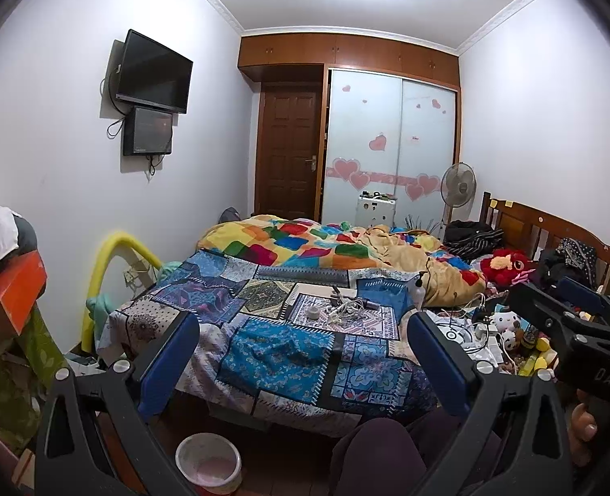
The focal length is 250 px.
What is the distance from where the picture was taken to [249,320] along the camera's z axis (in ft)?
2.192

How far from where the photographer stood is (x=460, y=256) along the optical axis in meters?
1.382

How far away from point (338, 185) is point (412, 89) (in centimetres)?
140.0

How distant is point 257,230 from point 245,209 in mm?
2141

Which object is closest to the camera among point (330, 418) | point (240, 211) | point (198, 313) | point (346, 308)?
point (330, 418)

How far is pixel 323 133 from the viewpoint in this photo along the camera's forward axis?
236.1 cm

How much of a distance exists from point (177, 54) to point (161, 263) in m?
1.435

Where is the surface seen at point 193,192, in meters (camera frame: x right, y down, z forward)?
(-0.947, -0.465, 1.926)

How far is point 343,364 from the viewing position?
0.563 meters

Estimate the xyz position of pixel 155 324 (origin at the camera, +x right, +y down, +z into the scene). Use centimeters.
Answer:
(-38.7, 20.1, 53.8)

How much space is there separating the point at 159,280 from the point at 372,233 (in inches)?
51.16

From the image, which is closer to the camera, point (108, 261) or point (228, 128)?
point (108, 261)

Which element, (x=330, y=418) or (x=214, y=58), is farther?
(x=214, y=58)

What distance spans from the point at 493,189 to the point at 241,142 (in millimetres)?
2757

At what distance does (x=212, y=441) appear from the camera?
1.720ft

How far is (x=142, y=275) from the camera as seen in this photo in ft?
4.451

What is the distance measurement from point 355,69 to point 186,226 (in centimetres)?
228.2

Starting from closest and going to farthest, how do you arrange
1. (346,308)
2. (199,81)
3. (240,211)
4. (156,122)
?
(346,308) < (156,122) < (199,81) < (240,211)

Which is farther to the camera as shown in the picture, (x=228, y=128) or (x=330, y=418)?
(x=228, y=128)

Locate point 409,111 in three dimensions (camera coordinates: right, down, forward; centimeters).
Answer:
(111.9, -144.5, 218.9)

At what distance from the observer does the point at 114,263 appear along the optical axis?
109.3cm

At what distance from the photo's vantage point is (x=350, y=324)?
0.674 m

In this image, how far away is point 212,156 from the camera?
7.006ft
